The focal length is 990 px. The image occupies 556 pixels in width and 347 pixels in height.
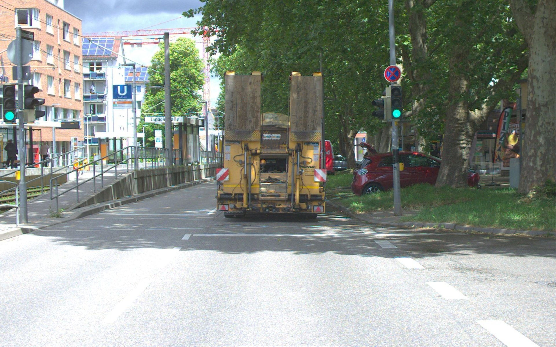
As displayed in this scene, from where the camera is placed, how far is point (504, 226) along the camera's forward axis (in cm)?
1918

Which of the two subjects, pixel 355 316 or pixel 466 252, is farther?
pixel 466 252

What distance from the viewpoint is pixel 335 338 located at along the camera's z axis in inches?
328

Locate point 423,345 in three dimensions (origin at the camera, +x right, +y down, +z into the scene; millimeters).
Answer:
(1201, 1422, 8095)

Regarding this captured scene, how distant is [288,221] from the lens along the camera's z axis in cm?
2407

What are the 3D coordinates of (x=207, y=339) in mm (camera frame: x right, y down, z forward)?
(-577, 1418, 8334)

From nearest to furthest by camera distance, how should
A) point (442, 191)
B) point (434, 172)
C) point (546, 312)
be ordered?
point (546, 312) < point (442, 191) < point (434, 172)

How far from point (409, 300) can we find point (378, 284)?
1397mm

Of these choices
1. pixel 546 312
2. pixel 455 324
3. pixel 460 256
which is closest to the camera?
pixel 455 324

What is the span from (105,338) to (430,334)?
9.05ft

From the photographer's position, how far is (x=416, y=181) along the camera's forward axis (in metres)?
30.7

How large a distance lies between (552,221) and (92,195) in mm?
14330

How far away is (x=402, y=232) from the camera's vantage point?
20.1 m

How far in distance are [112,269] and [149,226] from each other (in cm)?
806

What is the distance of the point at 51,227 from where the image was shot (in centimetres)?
2060

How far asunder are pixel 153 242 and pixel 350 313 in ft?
27.6

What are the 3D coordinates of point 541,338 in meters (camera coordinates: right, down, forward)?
(2.21, 1.40, 8.27)

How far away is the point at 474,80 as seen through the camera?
27881mm

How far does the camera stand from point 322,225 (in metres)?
22.2

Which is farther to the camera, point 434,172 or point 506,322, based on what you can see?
point 434,172

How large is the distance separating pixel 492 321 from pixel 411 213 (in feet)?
52.7

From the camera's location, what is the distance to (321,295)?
36.1ft
